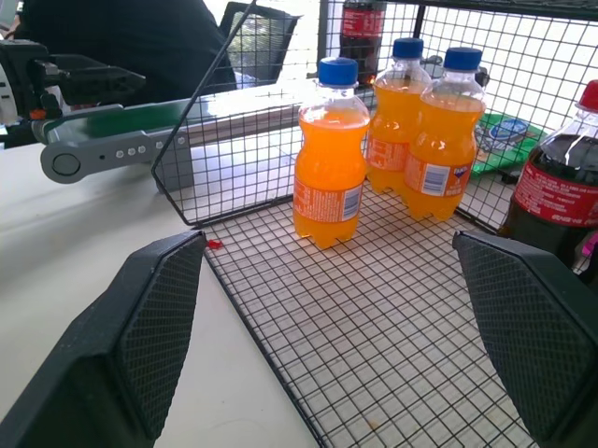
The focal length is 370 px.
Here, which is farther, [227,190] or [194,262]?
[227,190]

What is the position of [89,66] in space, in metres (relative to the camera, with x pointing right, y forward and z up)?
(-0.197, 0.350, 0.150)

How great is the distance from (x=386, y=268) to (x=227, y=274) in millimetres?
137

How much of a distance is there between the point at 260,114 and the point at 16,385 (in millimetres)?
354

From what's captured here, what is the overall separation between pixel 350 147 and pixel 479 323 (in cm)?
22.7

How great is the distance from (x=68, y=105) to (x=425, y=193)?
36.1cm

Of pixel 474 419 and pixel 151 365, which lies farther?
pixel 474 419

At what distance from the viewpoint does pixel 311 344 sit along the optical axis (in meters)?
0.257

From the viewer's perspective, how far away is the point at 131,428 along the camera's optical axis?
6.2 cm

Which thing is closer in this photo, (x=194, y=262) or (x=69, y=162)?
(x=194, y=262)

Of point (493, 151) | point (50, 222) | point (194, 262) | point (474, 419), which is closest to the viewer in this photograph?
point (194, 262)

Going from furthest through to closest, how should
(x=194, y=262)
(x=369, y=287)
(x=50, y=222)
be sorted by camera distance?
(x=50, y=222) > (x=369, y=287) > (x=194, y=262)

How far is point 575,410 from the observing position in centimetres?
6.1

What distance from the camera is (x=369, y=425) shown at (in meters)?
0.209

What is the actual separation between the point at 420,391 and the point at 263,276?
148 mm

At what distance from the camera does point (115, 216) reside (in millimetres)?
395

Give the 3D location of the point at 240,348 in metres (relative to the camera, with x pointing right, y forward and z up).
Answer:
(-0.037, 0.254, -0.087)

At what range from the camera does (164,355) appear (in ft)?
0.234

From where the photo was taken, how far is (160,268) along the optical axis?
0.235 feet

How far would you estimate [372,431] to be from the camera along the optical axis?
206 millimetres

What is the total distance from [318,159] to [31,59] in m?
0.247

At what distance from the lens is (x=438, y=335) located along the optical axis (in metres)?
0.261

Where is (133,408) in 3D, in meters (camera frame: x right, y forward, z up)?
(-0.027, 0.061, -0.031)
